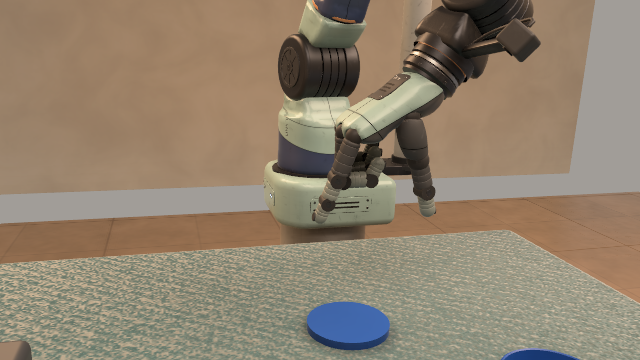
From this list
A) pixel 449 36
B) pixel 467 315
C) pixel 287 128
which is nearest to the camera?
pixel 449 36

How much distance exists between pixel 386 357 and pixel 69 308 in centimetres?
34.2

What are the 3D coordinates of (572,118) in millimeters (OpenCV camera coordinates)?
(2090, -509, 4540)

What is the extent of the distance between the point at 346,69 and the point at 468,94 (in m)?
3.46

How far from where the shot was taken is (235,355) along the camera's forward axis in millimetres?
515

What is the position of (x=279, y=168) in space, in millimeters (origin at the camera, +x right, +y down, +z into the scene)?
(-77, -22, 1043)

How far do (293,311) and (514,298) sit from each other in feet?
0.87

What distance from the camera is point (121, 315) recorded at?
0.58 meters

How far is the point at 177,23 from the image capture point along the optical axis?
139.46 inches

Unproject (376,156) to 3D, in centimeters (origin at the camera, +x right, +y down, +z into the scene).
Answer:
(5.8, -2.4, 56.2)

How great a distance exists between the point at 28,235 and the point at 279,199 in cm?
235.6

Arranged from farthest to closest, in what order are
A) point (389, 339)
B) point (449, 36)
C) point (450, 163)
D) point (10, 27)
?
point (450, 163) → point (10, 27) → point (389, 339) → point (449, 36)

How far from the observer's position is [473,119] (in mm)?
4295

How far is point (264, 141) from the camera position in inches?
153.13

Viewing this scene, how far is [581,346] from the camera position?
0.55 metres

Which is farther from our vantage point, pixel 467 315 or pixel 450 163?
pixel 450 163

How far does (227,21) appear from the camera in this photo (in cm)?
362.2

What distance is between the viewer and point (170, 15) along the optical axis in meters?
3.52

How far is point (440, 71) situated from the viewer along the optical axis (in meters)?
0.52

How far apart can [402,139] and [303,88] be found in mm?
459

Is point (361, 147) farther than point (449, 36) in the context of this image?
Yes

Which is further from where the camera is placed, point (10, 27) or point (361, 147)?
point (361, 147)

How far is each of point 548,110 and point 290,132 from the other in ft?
13.10
